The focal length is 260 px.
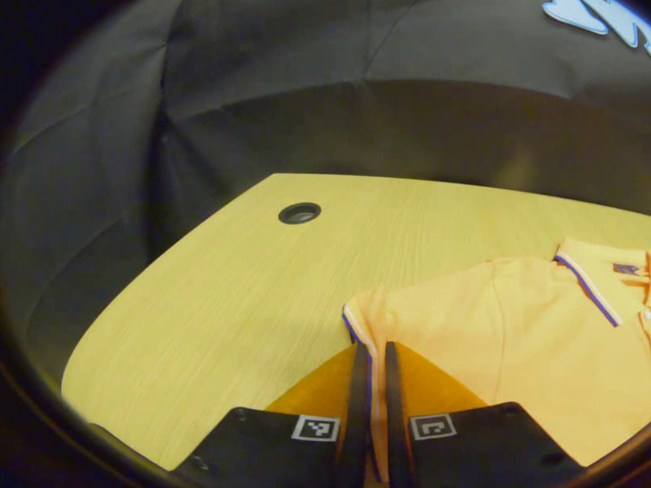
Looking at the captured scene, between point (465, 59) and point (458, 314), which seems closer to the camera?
point (458, 314)

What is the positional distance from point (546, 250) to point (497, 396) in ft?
0.591

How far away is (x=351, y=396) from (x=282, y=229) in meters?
0.226

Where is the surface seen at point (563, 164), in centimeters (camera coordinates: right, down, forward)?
(33.6, -13.2, 23.1)

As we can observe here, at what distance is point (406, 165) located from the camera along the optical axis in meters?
0.366

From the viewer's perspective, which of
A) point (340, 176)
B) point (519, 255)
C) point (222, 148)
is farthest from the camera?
point (222, 148)

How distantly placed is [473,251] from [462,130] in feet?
0.708

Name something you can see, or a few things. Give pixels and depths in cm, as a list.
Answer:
- polo shirt (551,341): 10.9 cm
- sleeve cuff (355,325): 15.2 cm

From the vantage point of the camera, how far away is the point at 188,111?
51.1cm

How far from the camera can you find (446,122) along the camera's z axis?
0.959 feet

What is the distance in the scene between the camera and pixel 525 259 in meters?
0.177

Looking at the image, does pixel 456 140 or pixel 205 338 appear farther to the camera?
pixel 456 140

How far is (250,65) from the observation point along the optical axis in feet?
1.209

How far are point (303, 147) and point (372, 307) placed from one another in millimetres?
370

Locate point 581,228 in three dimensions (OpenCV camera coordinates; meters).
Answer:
(0.313, -0.020, 0.196)

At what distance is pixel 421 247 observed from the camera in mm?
223

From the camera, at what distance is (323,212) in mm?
308

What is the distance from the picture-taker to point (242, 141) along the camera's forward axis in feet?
1.607
